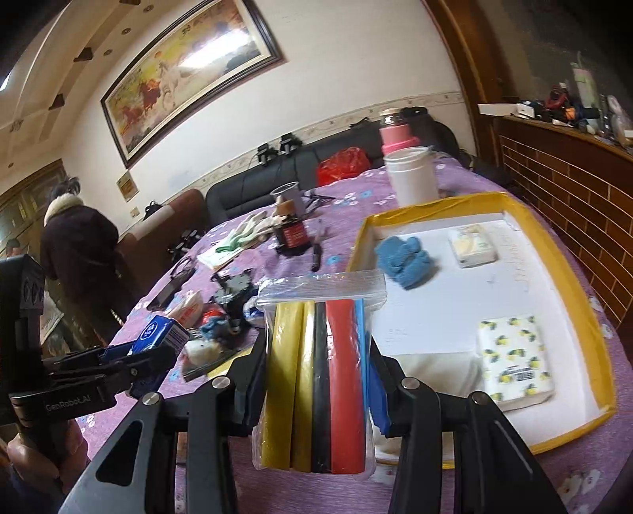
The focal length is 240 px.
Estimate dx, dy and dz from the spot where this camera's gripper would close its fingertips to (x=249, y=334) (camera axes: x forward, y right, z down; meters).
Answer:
(0.179, -0.085, 0.044)

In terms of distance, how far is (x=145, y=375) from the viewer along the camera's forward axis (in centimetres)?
12.8

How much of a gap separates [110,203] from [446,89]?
11.811 ft

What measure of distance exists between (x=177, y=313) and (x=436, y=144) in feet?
5.04

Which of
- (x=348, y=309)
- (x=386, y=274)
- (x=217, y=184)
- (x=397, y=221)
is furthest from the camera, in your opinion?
(x=217, y=184)

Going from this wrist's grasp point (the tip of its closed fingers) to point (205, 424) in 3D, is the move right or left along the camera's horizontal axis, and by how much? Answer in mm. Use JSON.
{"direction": "left", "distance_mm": 32}

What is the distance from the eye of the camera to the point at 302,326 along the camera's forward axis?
0.359 feet

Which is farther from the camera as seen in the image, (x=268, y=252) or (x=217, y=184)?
(x=217, y=184)

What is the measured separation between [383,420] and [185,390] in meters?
0.29

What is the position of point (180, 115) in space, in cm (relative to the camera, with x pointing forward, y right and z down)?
(152.1, -112.9, -135.0)

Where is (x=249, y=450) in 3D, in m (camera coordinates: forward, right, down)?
(0.170, -0.056, 0.160)

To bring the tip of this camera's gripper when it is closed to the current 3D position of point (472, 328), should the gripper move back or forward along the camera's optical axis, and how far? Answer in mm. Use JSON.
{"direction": "forward", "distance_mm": 55}

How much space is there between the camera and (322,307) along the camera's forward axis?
0.11 metres

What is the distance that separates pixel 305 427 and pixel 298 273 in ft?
1.00

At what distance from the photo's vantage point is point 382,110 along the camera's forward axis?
137.4 cm

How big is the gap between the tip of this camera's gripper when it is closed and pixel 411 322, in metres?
0.14

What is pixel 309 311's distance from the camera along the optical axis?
4.43 inches

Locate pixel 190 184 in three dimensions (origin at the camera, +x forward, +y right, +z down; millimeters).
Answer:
(1913, -1109, -815)

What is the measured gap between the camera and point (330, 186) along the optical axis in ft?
2.29

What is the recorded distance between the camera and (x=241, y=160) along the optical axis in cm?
174.3

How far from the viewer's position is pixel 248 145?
1.67 meters

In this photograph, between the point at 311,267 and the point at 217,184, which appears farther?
the point at 217,184

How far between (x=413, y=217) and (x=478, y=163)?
1.12m

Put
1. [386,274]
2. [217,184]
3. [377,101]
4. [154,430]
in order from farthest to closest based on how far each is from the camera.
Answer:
1. [217,184]
2. [377,101]
3. [386,274]
4. [154,430]

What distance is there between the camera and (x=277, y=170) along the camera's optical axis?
5.023ft

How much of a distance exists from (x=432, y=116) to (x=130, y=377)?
1.93m

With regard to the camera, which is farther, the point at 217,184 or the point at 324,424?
the point at 217,184
